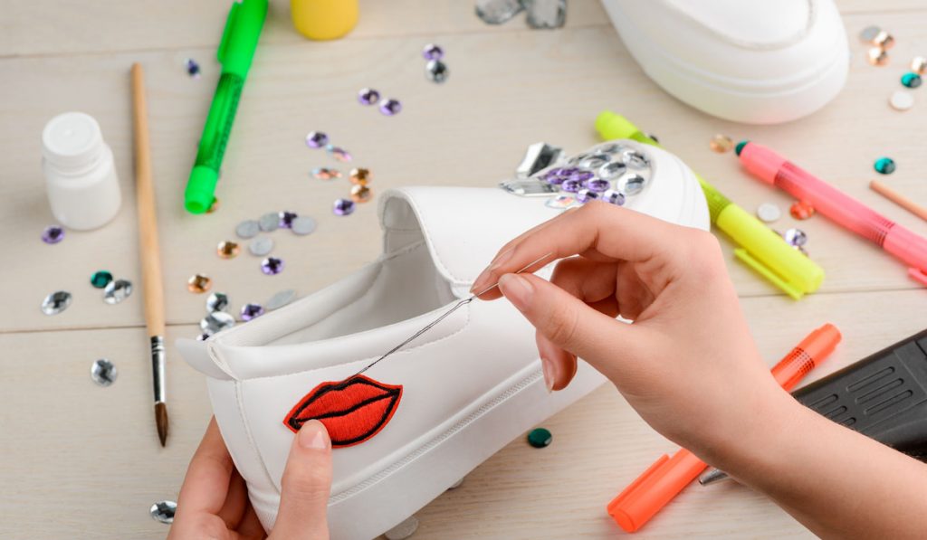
Q: i need the depth for the yellow highlighter at x=738, y=225
Round it.
A: around 30 inches
Q: the depth at the crafting supply at x=148, y=252? Round it.
A: around 30 inches
Q: Work out how far the white paint jar at x=79, y=171 is from the camera's viewpoint. Round it.
A: around 29 inches
